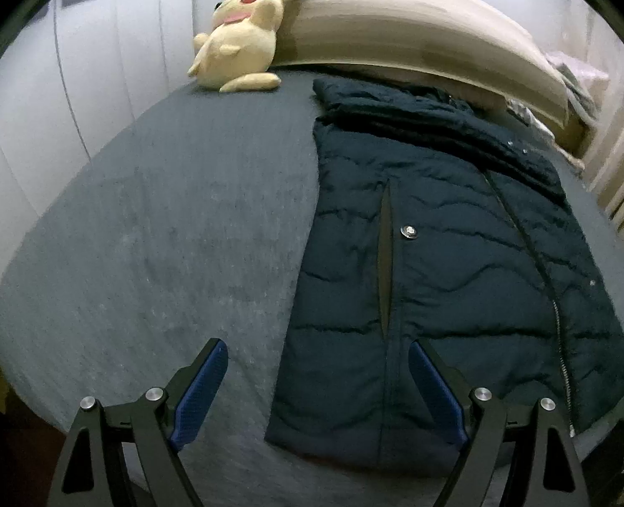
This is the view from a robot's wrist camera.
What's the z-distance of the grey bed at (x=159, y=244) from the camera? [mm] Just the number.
198
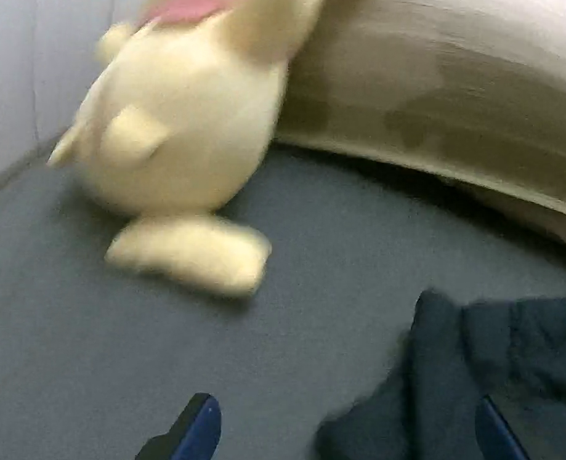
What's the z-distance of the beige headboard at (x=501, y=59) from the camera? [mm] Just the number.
358
